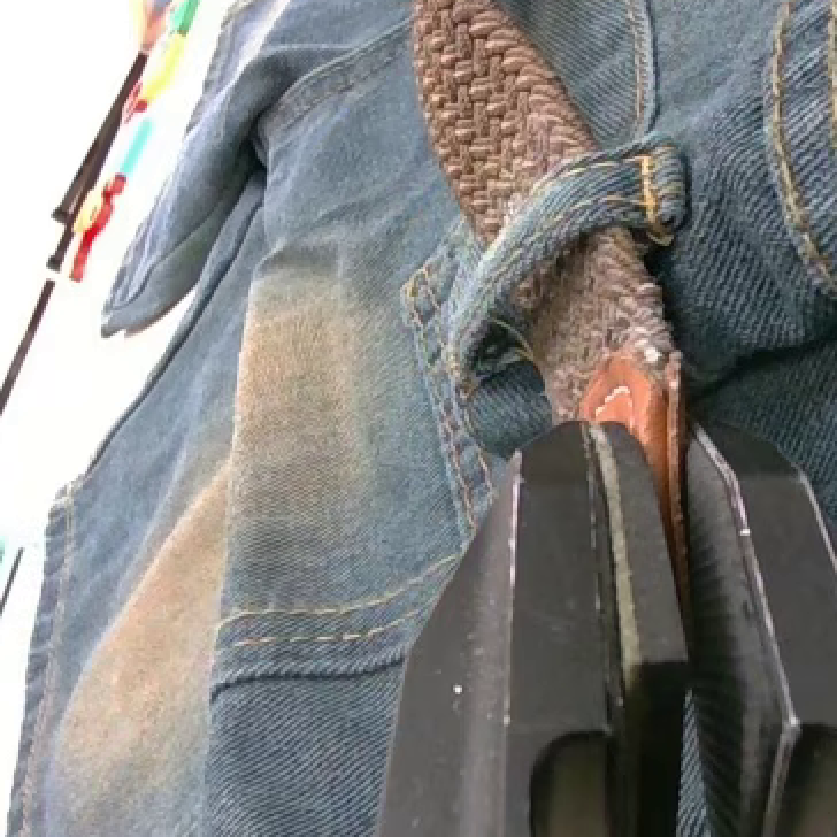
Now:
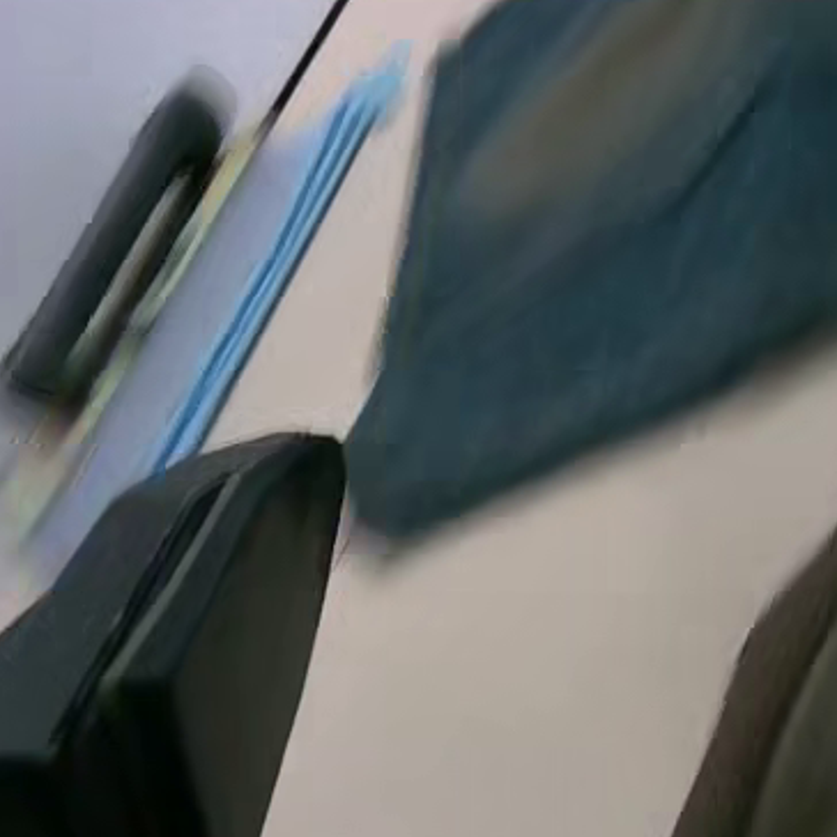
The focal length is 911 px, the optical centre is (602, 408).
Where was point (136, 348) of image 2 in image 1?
out of view
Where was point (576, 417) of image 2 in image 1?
out of view
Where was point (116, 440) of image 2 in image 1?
out of view
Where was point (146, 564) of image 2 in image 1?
on the gripper
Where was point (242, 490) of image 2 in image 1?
on the gripper
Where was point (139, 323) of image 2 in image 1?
out of view
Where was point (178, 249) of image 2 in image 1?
out of view
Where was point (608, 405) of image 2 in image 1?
out of view
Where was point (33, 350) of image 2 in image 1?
out of view
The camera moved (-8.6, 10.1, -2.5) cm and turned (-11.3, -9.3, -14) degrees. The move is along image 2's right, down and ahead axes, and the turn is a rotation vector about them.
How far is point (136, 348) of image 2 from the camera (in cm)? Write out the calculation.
Same point in image 1: out of view, so can't triangulate
Estimated depth ~ 47.2 cm
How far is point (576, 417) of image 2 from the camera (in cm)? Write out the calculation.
Same point in image 1: out of view, so can't triangulate
Estimated depth ~ 20.7 cm
